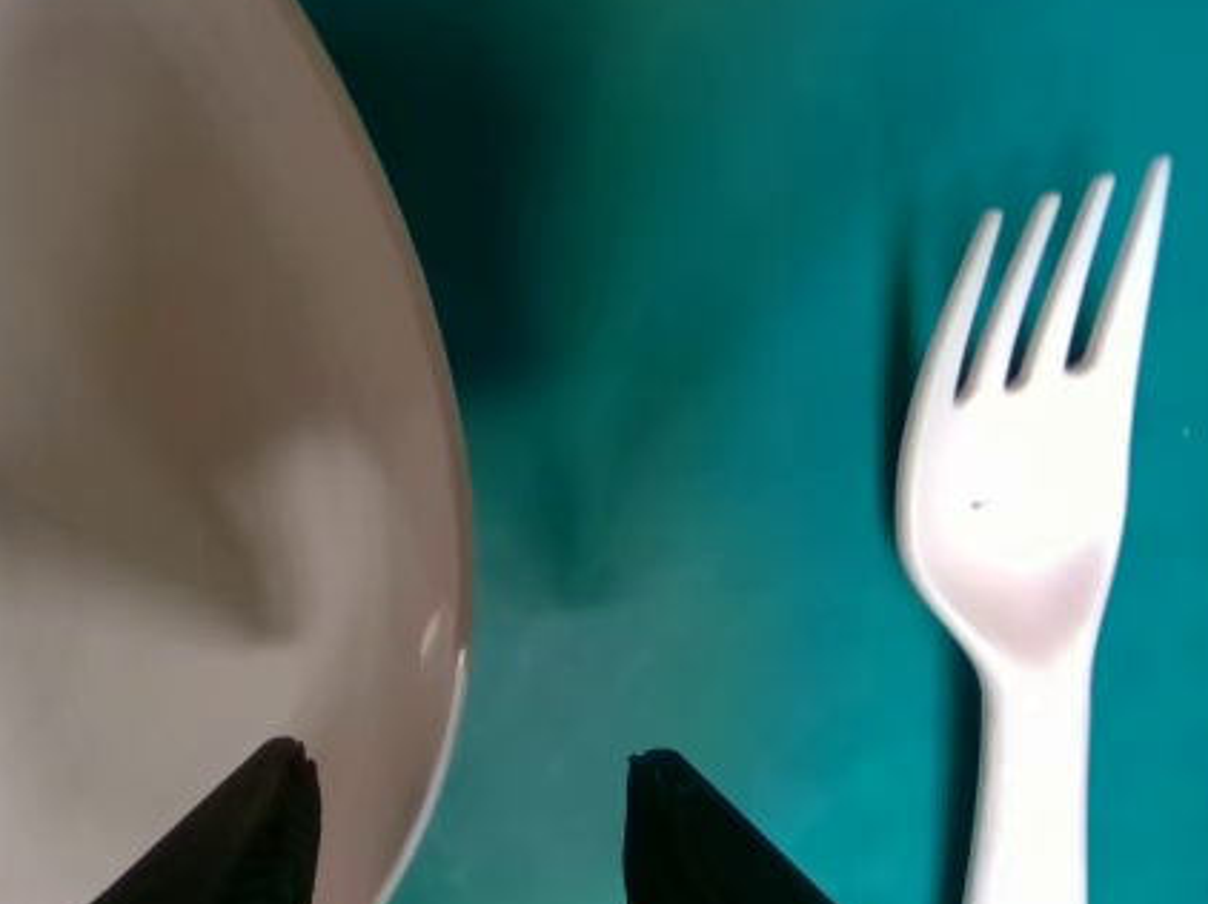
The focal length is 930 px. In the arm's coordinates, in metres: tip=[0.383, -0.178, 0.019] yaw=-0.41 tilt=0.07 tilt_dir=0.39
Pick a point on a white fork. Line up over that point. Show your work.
White fork: pixel (1017, 441)
Going straight down, the gripper lands at: (459, 665)
Offset right in the image ~ 0.059 m
Offset up in the image ~ 0.033 m
Image right, in the arm's axes = (cos(yaw), sin(yaw)) = (cos(-0.41), sin(-0.41)) = (0.917, -0.399)
Image up, in the arm's axes = (-sin(yaw), cos(yaw)) = (0.399, 0.917)
Move = offset right * image right + offset up * image up = 0.059 * (0.917, -0.399) + 0.033 * (0.399, 0.917) = (0.067, 0.007) m
Target = tip + move = (0.383, -0.178) + (0.067, 0.007) = (0.450, -0.171) m
Distance to move = sqrt(0.067**2 + 0.007**2) = 0.067 m
Lined up to begin with (within 0.02 m)? 0.067 >= 0.02, so no
